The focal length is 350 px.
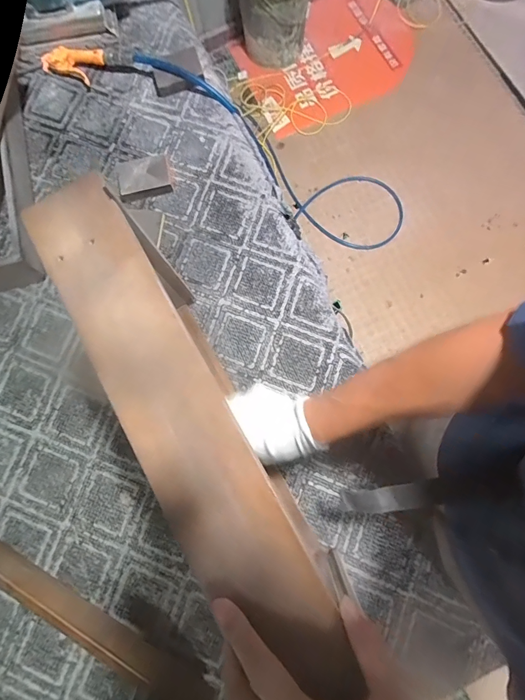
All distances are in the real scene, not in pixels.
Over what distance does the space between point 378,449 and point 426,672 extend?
1.115ft

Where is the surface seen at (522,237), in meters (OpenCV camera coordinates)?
(1.092, -0.472, 1.487)

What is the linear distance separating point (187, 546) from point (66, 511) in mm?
453

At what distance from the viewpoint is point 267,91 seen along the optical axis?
5.500 feet

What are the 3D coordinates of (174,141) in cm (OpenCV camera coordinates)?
(-18.1, -43.0, 72.9)

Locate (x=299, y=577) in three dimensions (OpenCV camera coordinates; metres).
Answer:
(0.026, 0.162, 0.251)

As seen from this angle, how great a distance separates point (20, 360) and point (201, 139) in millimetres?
560

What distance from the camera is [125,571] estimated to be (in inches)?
22.72

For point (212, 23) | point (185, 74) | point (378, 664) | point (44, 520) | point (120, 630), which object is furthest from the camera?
point (212, 23)

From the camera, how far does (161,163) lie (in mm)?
700

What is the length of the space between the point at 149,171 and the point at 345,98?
1.409 meters

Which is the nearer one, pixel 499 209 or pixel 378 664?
pixel 378 664

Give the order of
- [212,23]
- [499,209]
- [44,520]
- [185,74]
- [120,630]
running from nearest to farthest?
1. [120,630]
2. [44,520]
3. [185,74]
4. [499,209]
5. [212,23]

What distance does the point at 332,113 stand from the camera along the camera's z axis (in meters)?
1.633

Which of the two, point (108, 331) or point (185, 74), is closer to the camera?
point (108, 331)

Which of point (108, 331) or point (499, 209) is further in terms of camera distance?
point (499, 209)

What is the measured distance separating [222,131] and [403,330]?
1011mm

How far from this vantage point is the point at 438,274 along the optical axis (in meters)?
1.474

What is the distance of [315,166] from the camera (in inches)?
63.14

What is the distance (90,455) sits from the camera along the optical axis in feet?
2.006

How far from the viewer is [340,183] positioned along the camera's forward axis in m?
1.551

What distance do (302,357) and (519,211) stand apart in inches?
58.58

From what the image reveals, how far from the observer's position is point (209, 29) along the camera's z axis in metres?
1.702
